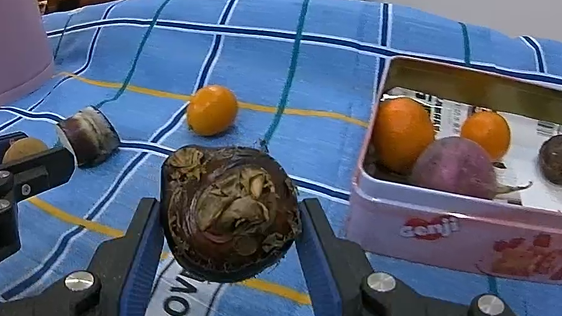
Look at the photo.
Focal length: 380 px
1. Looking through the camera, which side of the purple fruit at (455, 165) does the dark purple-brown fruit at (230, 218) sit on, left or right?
left
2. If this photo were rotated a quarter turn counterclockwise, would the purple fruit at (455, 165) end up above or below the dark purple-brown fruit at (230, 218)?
above
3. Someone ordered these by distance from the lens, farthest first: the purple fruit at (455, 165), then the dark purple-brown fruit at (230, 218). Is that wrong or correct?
correct
